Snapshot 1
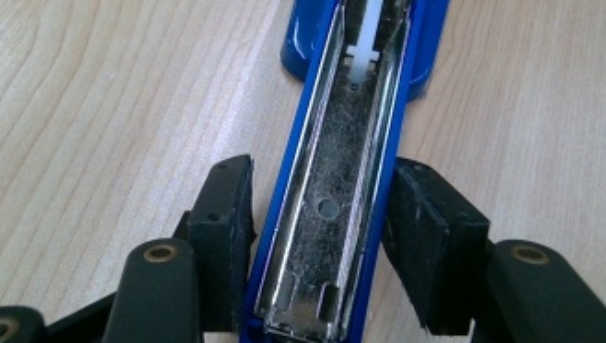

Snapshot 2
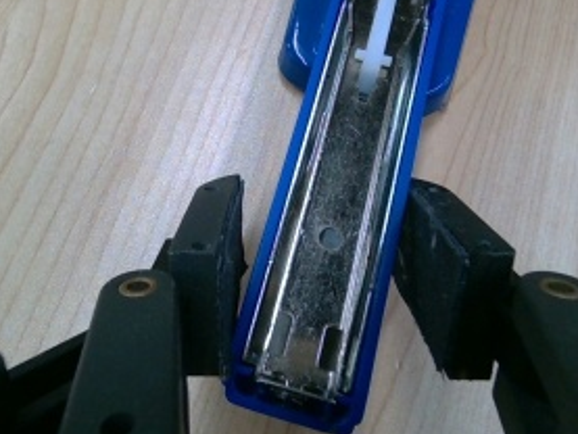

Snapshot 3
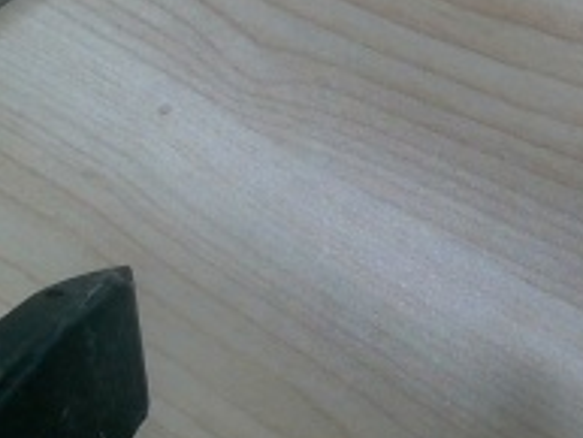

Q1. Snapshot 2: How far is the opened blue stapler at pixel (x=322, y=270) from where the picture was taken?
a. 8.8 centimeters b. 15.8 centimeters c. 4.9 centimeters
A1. a. 8.8 centimeters

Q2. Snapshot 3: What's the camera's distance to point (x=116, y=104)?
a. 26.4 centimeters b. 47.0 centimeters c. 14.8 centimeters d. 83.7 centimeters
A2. c. 14.8 centimeters

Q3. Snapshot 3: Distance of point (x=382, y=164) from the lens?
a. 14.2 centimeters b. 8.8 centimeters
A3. a. 14.2 centimeters

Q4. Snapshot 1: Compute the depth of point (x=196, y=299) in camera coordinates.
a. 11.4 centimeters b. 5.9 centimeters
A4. b. 5.9 centimeters

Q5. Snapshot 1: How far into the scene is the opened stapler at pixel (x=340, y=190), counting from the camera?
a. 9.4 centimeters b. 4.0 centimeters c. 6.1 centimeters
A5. a. 9.4 centimeters

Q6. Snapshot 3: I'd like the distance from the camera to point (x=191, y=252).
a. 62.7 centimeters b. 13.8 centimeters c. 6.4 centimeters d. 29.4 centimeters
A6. b. 13.8 centimeters

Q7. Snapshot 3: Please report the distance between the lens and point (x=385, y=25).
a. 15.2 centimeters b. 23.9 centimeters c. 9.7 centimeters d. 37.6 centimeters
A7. a. 15.2 centimeters

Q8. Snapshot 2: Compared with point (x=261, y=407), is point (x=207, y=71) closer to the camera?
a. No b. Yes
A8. a. No

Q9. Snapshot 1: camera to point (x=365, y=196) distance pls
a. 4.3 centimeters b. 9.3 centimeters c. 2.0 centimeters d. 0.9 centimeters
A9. b. 9.3 centimeters

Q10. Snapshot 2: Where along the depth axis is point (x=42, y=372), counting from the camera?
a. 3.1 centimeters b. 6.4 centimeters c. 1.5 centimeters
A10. b. 6.4 centimeters

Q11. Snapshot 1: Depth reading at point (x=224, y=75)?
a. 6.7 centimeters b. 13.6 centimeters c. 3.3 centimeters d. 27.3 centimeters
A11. b. 13.6 centimeters

